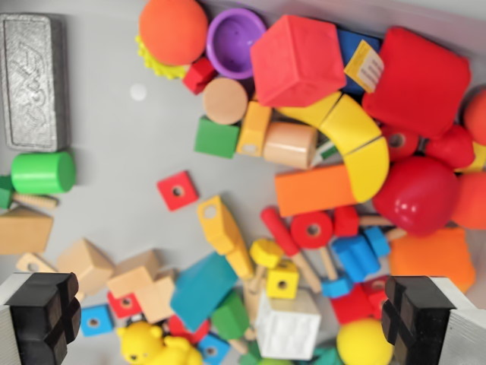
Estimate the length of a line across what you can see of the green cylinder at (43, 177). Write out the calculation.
True size ~ 4.1 cm
Endpoints: (42, 153), (44, 194)
Size in pixels = sqrt((44 - 42)**2 + (194 - 153)**2) = 41 px
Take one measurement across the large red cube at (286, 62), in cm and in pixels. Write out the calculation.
True size ~ 7.7 cm
Endpoints: (252, 67), (341, 55)
Size in pixels = sqrt((341 - 252)**2 + (67 - 55)**2) = 90 px
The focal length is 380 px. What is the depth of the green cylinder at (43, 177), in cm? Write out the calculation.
Distance = focal length * true size / size in pixels = 380 * 4.1 / 41 = 38.0 cm
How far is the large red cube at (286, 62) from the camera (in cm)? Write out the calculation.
Distance = focal length * true size / size in pixels = 380 * 7.7 / 90 = 32.5 cm
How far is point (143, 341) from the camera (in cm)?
43.5
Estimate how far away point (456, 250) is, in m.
0.415
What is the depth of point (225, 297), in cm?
44.4
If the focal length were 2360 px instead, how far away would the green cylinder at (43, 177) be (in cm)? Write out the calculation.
Distance = focal length * true size / size in pixels = 2360 * 4.1 / 41 = 236.0 cm
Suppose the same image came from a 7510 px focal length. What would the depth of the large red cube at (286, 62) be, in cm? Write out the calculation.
Distance = focal length * true size / size in pixels = 7510 * 7.7 / 90 = 642.5 cm
